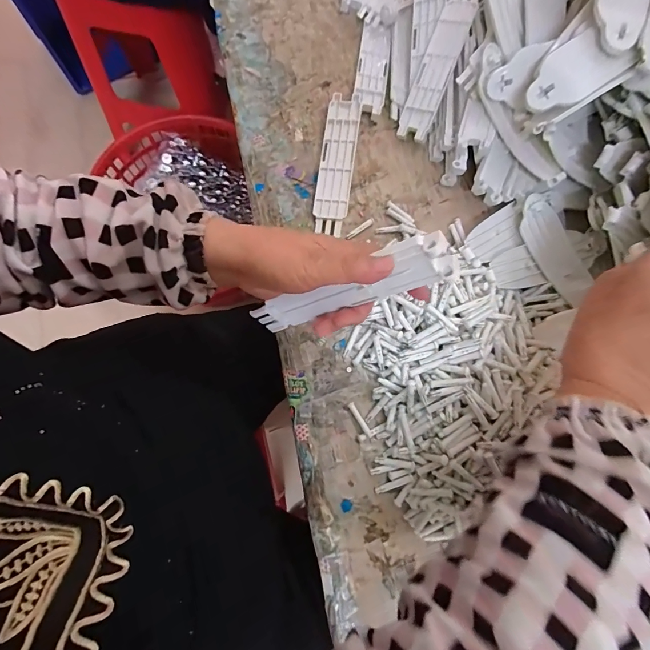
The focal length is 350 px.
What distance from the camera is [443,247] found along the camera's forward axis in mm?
214

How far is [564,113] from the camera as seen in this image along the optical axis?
33.5 centimetres

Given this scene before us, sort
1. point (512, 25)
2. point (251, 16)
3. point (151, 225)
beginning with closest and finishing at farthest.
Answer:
point (151, 225) < point (512, 25) < point (251, 16)

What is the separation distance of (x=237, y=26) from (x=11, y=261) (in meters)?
0.436

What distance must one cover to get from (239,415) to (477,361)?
33.8cm

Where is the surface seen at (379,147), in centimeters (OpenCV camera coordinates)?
(7.0, -22.9, 44.5)

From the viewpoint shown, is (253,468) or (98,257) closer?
(98,257)

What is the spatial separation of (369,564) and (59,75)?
190.6cm

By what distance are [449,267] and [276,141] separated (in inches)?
12.11

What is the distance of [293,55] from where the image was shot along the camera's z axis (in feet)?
1.540

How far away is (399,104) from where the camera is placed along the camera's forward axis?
0.443 meters

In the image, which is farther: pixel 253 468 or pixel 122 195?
pixel 253 468

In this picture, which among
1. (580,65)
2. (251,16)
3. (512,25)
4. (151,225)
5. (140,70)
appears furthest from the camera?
(140,70)

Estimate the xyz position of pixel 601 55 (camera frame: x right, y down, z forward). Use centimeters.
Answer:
(25.9, -25.3, 32.3)

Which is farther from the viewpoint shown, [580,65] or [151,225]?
[580,65]

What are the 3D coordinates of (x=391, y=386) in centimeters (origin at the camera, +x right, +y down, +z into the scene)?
(6.8, 6.4, 35.4)

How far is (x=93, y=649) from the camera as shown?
152 millimetres

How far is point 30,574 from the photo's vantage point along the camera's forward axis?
146 mm

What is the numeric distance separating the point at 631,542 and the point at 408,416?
188 millimetres

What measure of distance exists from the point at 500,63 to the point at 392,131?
130 mm

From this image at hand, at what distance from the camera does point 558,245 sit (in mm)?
407

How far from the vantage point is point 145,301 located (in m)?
0.303

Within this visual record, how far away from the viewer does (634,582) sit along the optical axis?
0.172 metres
